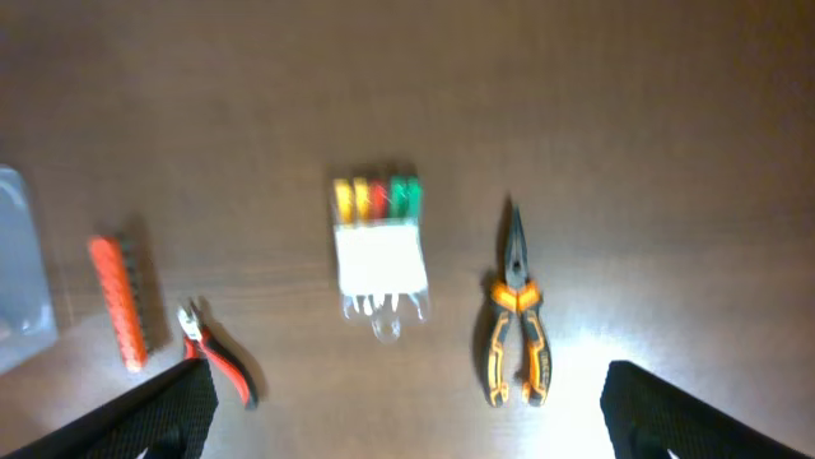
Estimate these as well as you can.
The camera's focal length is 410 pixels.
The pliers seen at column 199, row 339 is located 33cm from the end effector's fingertips.
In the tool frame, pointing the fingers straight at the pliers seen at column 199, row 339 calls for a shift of 18cm to the left and 17cm down.
